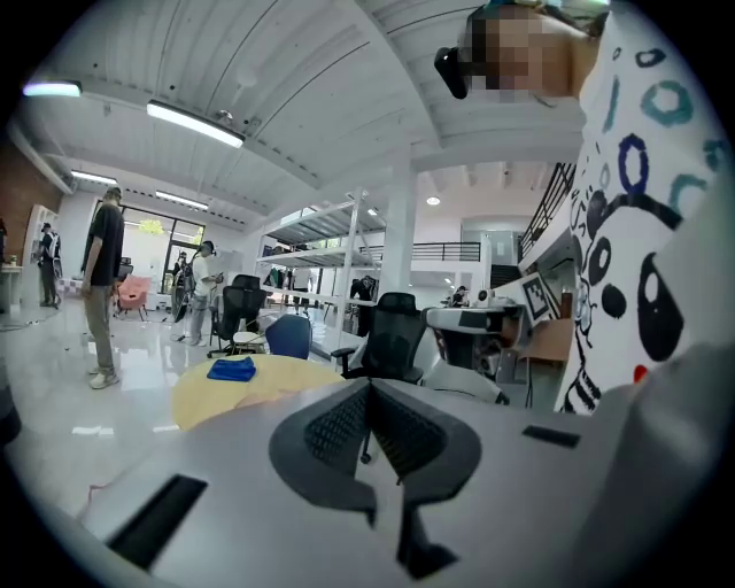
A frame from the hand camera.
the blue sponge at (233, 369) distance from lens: 0.50 m
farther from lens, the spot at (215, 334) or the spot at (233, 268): the spot at (233, 268)
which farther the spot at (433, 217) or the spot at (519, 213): the spot at (433, 217)
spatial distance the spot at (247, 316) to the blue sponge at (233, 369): 1.67 m
